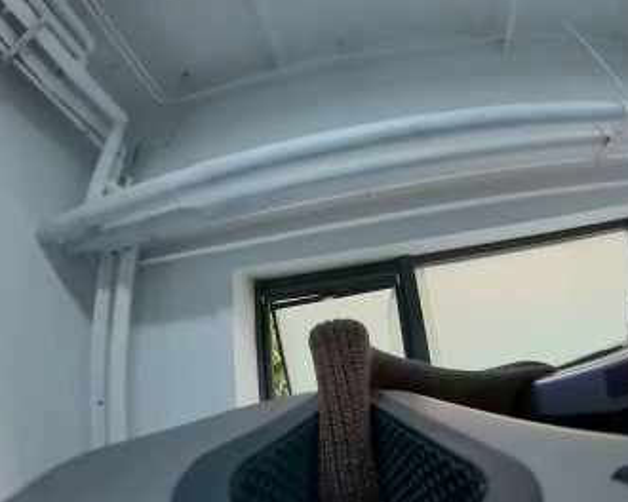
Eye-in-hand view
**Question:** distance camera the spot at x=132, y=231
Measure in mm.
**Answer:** roughly 1494mm

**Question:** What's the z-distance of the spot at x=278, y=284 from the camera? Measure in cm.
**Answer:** roughly 183.2cm

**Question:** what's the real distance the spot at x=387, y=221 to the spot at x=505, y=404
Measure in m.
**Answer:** roughly 1.378m

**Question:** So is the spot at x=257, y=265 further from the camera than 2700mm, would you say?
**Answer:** nope

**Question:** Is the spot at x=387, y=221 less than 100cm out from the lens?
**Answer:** nope

